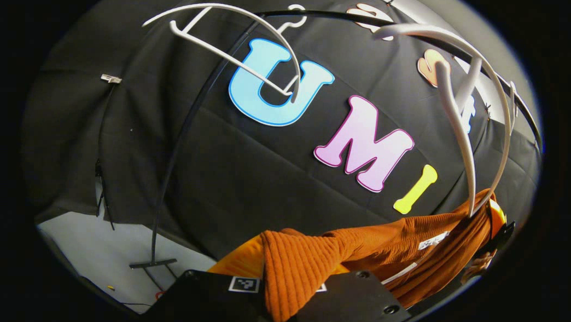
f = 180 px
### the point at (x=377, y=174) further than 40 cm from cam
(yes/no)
Yes.

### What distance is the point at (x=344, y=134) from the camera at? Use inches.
21.5

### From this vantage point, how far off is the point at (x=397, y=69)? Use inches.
19.9

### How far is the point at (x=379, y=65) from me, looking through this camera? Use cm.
50.5

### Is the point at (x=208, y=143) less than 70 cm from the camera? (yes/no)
Yes.

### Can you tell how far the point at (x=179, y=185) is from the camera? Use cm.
60.2

